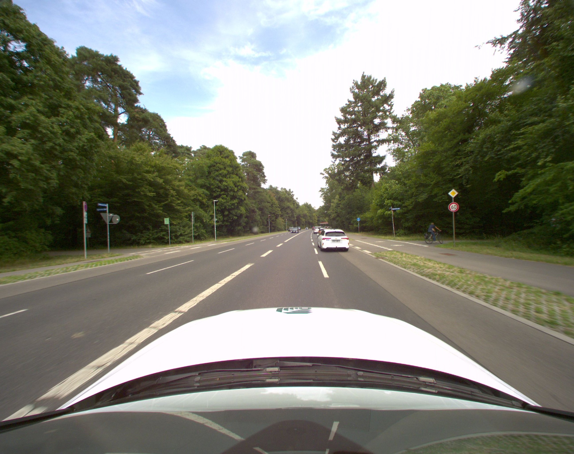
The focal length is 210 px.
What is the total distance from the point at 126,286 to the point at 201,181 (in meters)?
29.1

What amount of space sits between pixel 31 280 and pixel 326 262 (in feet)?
32.4

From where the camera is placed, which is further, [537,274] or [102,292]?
[537,274]

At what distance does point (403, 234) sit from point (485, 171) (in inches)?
413

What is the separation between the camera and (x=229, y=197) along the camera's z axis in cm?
3511

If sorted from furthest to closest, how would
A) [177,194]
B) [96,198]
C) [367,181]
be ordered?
[367,181], [177,194], [96,198]

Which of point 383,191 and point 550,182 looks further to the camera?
point 383,191

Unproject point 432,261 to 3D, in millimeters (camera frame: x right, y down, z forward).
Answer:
(5940, 1460, 9020)

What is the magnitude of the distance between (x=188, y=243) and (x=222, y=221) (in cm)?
1164

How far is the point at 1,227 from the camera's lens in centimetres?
1030

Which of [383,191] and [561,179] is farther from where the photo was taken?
[383,191]

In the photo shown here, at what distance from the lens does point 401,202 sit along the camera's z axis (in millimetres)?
25646

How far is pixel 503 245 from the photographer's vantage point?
11665mm

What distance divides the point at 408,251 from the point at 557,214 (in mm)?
5902

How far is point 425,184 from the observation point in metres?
23.1

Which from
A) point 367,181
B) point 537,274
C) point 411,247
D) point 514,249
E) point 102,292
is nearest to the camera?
point 102,292

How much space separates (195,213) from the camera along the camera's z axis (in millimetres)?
27638

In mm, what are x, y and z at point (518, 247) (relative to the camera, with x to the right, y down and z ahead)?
(11731, 1089, 11088)

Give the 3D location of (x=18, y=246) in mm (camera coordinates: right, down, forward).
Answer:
(-14785, 1104, 11632)

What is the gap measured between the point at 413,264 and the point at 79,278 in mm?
11546

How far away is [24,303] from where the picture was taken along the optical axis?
451 centimetres

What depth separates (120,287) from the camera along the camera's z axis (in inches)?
219

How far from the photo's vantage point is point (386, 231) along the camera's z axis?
95.4 feet
